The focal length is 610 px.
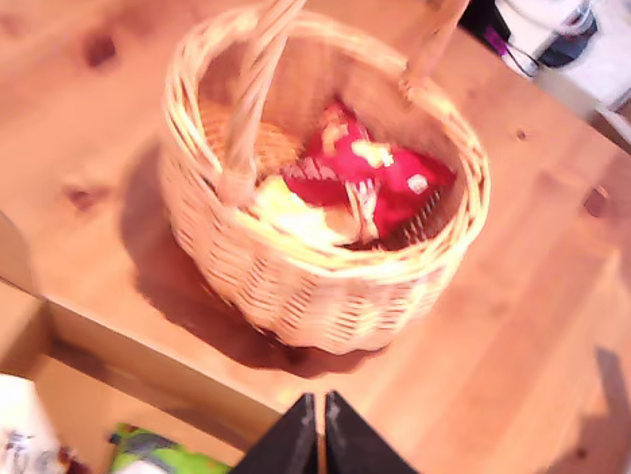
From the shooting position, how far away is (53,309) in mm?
335

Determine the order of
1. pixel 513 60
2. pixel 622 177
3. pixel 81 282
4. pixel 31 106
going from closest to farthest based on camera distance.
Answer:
pixel 81 282
pixel 31 106
pixel 622 177
pixel 513 60

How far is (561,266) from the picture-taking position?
52.0 centimetres

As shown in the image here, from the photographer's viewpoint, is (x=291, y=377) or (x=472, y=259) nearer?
(x=291, y=377)

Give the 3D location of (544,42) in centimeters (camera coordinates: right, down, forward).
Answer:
(43.7, -37.0, 121.5)

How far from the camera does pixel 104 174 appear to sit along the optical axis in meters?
0.449

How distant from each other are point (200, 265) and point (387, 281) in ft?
0.418

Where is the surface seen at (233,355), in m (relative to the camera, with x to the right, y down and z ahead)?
(-0.055, 0.080, 0.406)

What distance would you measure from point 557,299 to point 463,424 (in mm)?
146

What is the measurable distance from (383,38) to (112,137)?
28.3 centimetres

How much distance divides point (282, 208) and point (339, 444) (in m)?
0.325

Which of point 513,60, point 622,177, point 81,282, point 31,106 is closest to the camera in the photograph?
point 81,282

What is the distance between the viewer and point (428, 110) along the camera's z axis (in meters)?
0.404

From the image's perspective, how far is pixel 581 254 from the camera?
533 millimetres

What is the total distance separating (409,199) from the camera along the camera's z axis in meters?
0.412

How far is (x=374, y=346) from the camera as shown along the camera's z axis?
0.391 m

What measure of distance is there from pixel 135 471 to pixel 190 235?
0.141 metres

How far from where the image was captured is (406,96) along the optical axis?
409 millimetres

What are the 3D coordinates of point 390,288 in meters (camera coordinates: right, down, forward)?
(0.041, 0.028, 0.334)

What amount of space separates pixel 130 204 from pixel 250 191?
6.50 inches

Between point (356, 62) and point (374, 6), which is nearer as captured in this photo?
point (356, 62)

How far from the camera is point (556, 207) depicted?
1.814 feet
